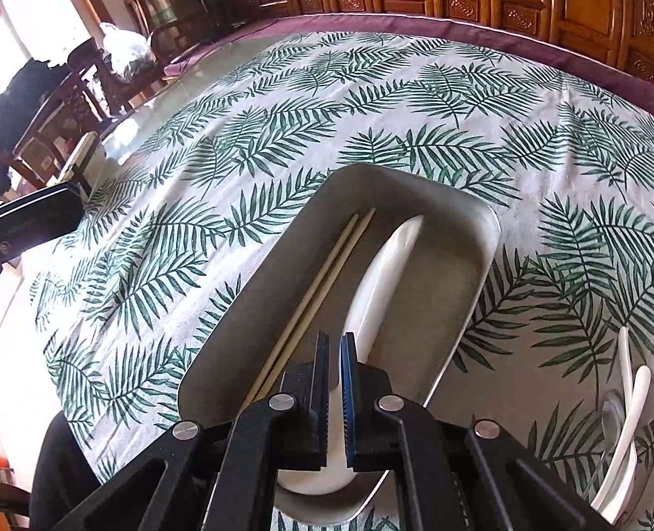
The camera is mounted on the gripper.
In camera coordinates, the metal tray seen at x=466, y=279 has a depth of 20.4 cm.
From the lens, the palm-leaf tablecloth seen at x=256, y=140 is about 35.6 cm away.
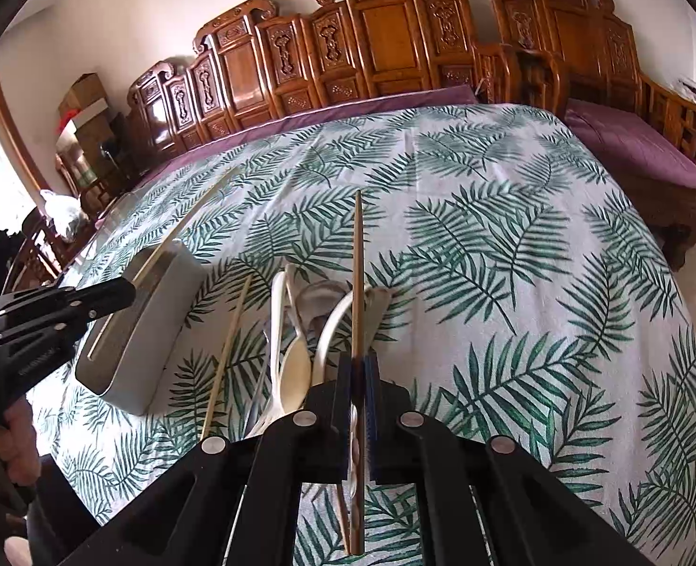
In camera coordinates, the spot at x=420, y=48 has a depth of 85.9 cm.
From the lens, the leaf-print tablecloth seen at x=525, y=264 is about 22.8 cm away.
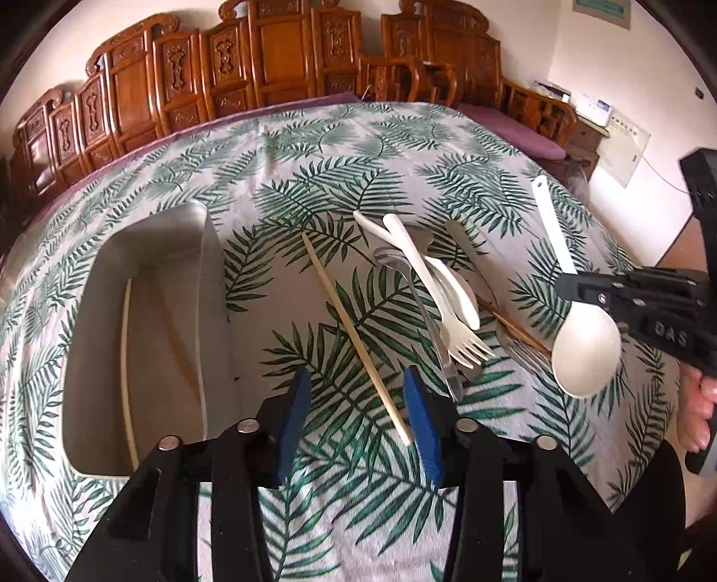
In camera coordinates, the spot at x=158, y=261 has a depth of 21.9 cm.
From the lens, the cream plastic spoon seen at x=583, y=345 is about 15.0 cm away.
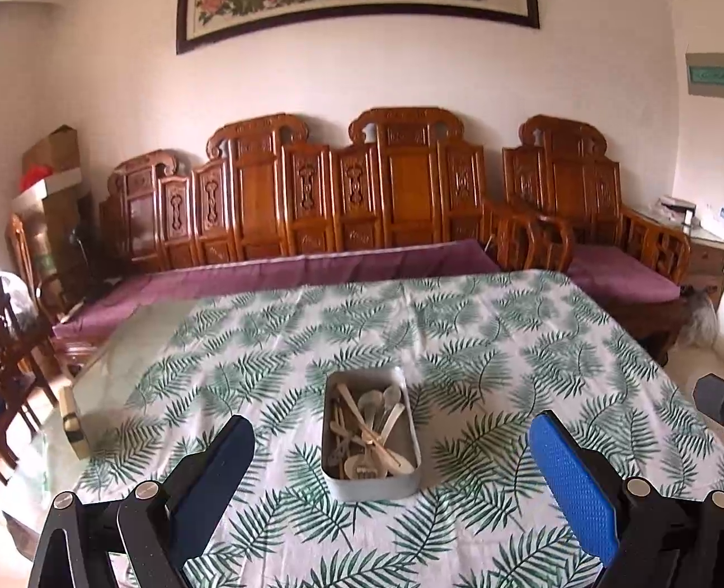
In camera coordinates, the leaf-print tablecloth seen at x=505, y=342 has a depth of 65.2 cm.
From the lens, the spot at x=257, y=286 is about 129.5 cm away.
